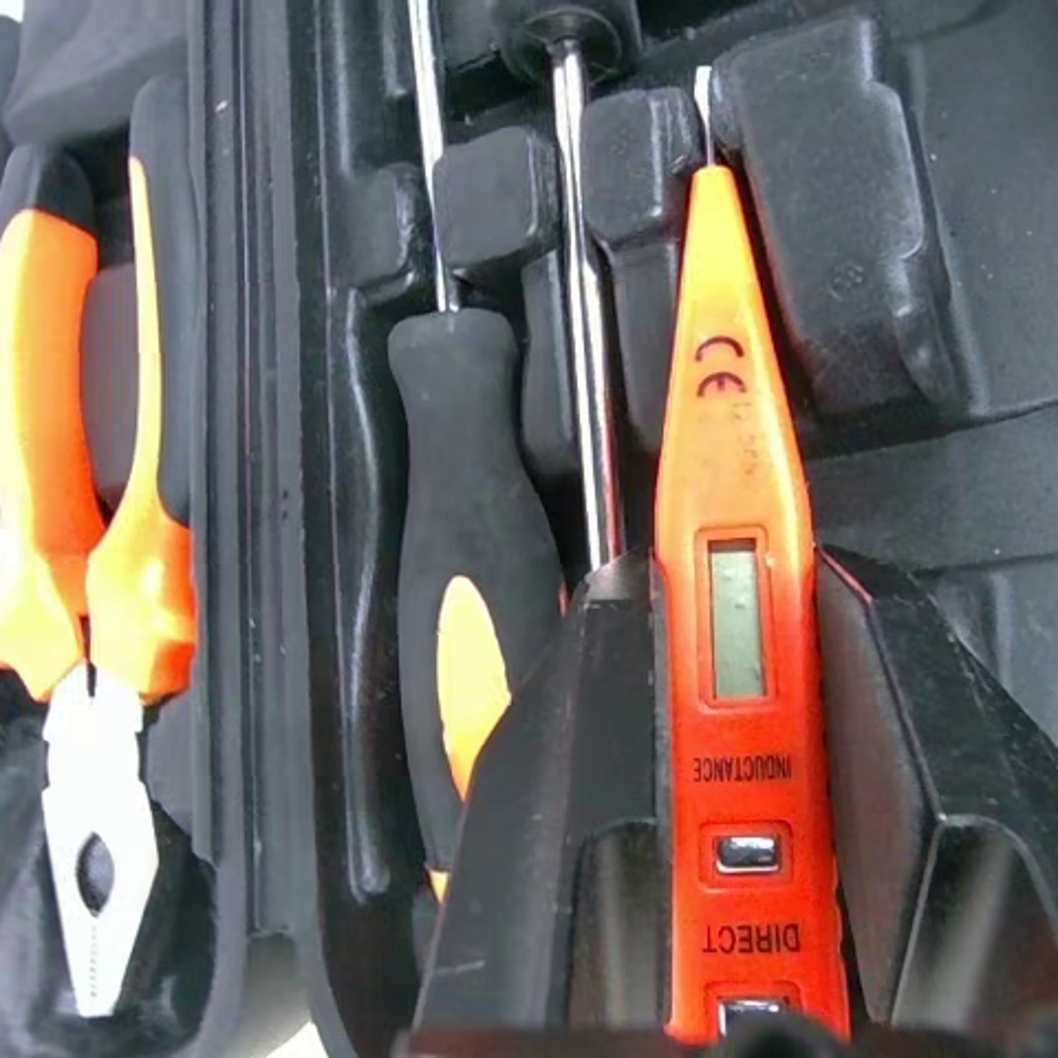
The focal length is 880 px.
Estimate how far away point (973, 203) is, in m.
0.110
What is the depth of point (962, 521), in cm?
10.4
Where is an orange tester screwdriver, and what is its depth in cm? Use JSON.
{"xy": [754, 858], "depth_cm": 8.1}
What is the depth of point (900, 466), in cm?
10.8
